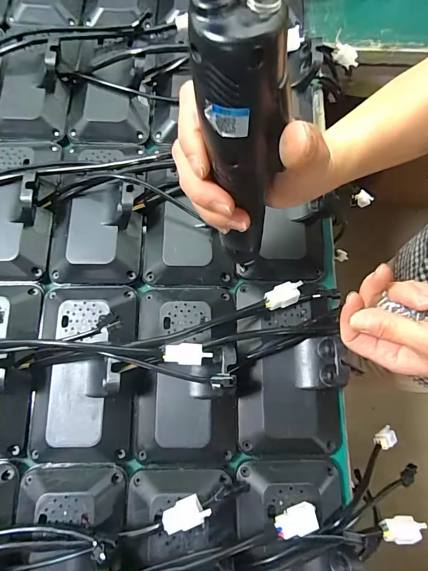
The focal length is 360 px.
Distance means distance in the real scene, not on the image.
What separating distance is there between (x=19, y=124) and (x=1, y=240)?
0.467ft

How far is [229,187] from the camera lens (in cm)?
20.3

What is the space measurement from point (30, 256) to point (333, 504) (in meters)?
0.359

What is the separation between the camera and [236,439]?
0.323 metres

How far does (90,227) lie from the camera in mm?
361

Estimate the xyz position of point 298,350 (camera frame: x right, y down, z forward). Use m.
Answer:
(0.077, 0.060, 0.327)

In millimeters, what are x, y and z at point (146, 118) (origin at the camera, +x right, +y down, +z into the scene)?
(-77, -189, 408)

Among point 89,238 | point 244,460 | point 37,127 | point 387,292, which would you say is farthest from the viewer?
point 37,127

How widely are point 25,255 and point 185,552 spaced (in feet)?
0.986

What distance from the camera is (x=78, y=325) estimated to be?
330mm

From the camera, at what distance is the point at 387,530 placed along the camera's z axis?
29.1cm

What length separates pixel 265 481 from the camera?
300 millimetres

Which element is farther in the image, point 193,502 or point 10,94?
point 10,94

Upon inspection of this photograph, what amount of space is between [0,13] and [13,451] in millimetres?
515

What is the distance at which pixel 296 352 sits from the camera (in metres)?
0.327

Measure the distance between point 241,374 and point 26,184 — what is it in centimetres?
26.8

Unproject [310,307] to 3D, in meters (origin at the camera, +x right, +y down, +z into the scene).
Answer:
(0.091, 0.021, 0.336)

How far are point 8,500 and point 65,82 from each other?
1.418 feet

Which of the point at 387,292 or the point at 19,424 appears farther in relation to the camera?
the point at 19,424

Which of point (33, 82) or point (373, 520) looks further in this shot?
point (33, 82)

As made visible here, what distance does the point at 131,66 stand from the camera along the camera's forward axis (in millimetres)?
392

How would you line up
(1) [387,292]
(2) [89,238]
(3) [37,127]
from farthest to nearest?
(3) [37,127], (2) [89,238], (1) [387,292]

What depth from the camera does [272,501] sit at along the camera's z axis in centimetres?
29.3
